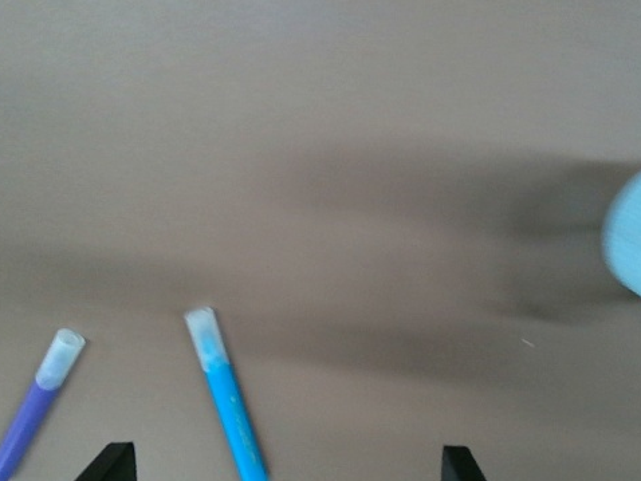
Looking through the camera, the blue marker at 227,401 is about 31.1 centimetres away.
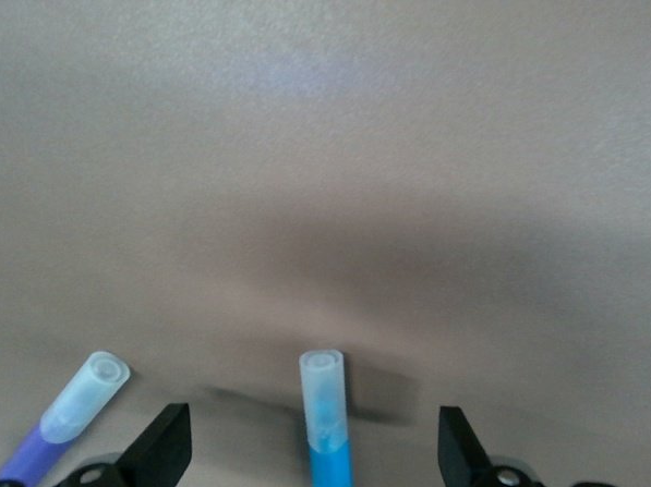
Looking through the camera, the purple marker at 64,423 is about 15.4 centimetres away.
